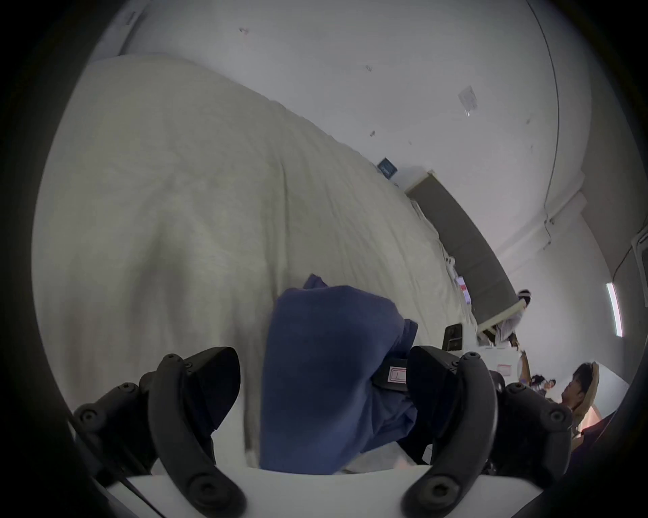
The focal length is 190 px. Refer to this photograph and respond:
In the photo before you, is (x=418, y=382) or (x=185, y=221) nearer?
(x=418, y=382)

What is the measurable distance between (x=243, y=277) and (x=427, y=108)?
1474 mm

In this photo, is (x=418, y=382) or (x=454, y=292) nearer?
(x=418, y=382)

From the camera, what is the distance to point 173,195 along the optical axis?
0.456ft

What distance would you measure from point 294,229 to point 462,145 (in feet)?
5.866

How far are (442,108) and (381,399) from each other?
159.7 centimetres

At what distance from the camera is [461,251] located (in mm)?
1001

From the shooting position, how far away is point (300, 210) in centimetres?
27.0

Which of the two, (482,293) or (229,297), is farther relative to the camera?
(482,293)

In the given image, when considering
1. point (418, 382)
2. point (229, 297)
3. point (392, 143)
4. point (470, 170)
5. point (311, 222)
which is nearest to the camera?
point (418, 382)

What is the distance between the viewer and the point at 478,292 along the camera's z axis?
0.861 meters

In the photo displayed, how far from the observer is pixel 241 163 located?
235mm

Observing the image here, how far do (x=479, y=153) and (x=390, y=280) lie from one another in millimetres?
1910

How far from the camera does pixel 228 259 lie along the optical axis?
0.153m

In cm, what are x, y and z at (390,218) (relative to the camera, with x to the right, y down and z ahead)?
(22.5, -14.1, 61.4)

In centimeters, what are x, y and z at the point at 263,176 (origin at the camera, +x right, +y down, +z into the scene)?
(-8.8, -12.0, 25.3)

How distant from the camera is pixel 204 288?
12.6 cm

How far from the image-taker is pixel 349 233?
33.6 centimetres

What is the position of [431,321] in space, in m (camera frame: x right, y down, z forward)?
(0.261, 0.151, 0.407)

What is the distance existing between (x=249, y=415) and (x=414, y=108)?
1.490 m

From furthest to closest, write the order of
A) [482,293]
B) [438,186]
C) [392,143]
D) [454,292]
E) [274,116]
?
1. [438,186]
2. [392,143]
3. [482,293]
4. [454,292]
5. [274,116]

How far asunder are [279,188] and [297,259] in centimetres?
12.2

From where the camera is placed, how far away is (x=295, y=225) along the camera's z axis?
9.58 inches
